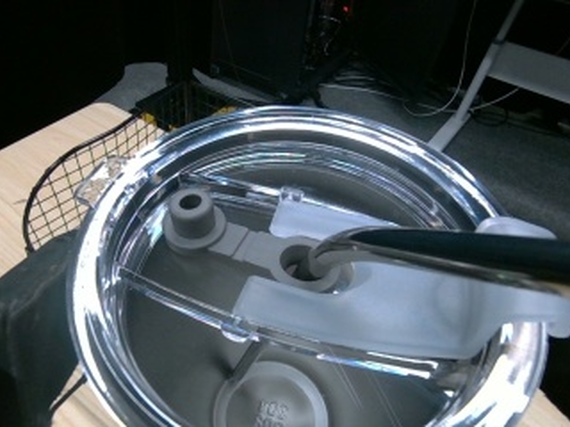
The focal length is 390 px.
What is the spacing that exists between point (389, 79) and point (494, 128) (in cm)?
54.7

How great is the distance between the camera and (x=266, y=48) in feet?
5.24

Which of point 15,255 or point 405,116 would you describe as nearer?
point 15,255

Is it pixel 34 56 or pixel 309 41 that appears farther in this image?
pixel 309 41

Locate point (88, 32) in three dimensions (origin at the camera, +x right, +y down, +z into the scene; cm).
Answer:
(-68.7, -63.2, 129.3)

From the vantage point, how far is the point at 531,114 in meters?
1.97

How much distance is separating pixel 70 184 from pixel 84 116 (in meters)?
0.15

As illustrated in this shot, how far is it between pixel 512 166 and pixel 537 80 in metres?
0.34

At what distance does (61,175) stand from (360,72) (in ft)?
6.16

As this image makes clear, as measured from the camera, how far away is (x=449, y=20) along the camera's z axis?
1468 mm

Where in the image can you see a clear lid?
[278, 258]

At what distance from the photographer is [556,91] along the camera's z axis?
1.59 meters

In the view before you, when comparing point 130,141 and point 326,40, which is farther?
point 326,40

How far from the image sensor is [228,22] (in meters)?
1.57

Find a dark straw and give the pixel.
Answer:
[492, 258]

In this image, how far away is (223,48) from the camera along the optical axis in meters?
1.68

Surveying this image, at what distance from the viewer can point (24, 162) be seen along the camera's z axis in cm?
49.5

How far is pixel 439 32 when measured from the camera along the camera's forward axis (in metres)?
1.52

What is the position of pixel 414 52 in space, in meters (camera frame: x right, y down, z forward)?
(0.533, -0.670, 1.649)
